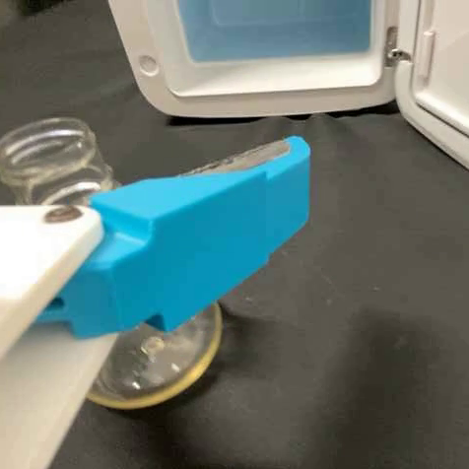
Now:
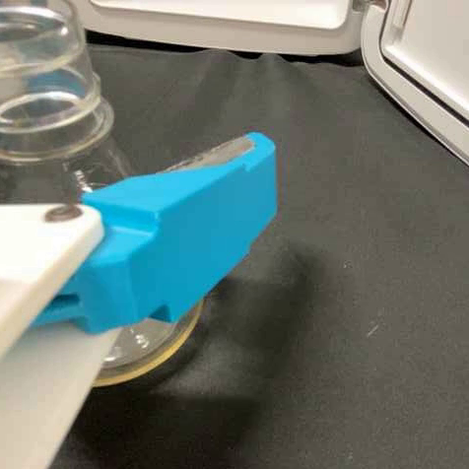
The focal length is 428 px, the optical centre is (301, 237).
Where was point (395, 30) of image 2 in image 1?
[422, 78]
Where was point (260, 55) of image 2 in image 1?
[310, 116]
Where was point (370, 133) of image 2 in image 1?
[406, 170]
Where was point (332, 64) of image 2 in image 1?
[373, 114]
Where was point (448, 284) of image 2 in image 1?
out of view
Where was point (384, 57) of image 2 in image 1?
[416, 103]
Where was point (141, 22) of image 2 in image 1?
[213, 103]
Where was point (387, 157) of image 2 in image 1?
[421, 190]
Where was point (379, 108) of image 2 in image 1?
[416, 148]
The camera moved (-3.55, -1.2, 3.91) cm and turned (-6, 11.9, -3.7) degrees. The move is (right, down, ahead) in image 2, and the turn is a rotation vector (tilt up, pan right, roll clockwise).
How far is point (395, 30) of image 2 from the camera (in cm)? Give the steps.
Same point in image 1: (422, 78)
Lens distortion: small
Corrected for the turn = (422, 78) rotated by (6, -11.9, 3.7) degrees = (345, 38)
Parallax in x = 345 − 395 = -50 px
Pixels from centre = 345 − 301 = 44 px
Depth = (focal length × move right − pixels from centre × move ahead) / parallax = (428 × (-3.55) − 44 × 3.91) / (-50) = (-1519.4 − 172.04) / (-50) = -1691.44 / (-50) = 33.8 cm
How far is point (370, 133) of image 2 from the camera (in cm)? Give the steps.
Same point in image 1: (406, 170)
Lens distortion: small
Corrected for the turn = (406, 170) rotated by (6, -11.9, 3.7) degrees = (322, 130)
Parallax in x = 322 − 370 = -48 px
Pixels from centre = 322 − 301 = 21 px
Depth = (focal length × move right − pixels from centre × move ahead) / parallax = (428 × (-3.55) − 21 × 3.91) / (-48) = (-1519.4 − 82.11) / (-48) = -1601.51 / (-48) = 33.4 cm
